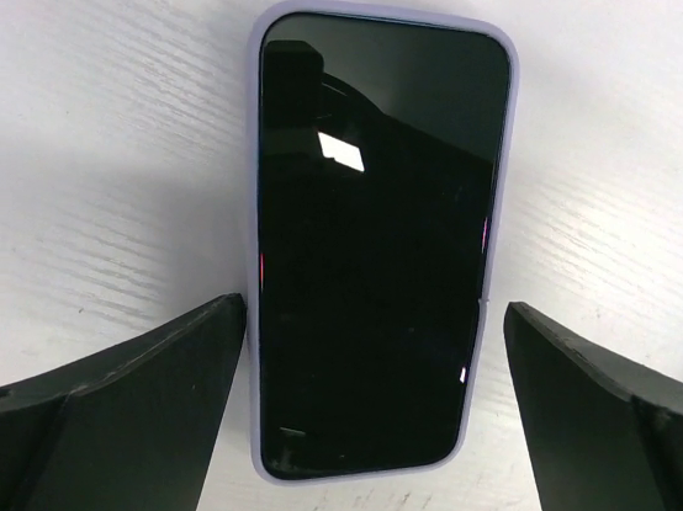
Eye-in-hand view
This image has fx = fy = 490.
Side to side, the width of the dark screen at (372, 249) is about 8 cm.
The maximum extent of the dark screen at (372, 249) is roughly 15 cm.
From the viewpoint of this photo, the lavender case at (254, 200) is 14 cm away.
